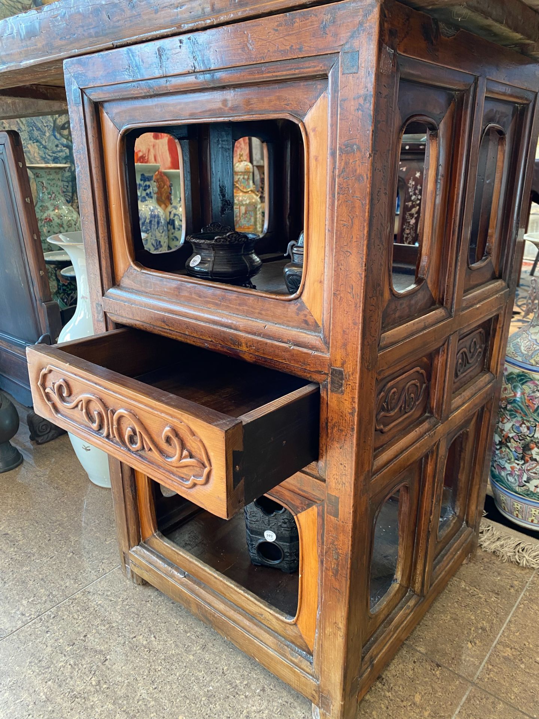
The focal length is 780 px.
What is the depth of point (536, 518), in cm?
159.6
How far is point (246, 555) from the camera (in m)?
1.48
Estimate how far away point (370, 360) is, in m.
1.02
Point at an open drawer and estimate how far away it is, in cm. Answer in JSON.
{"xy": [179, 414], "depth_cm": 97.8}
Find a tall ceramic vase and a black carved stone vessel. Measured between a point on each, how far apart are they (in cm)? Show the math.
Tall ceramic vase: at (78, 331), depth ≈ 174.8 cm
Black carved stone vessel: at (271, 535), depth ≈ 141.1 cm
Gap in the image plane ≈ 57.4 cm
Depth gap = 174.8 - 141.1 = 33.7 cm
Total distance = √(gap in the image plane² + depth gap²) = √(57.4² + 33.7²) = 66.6 cm
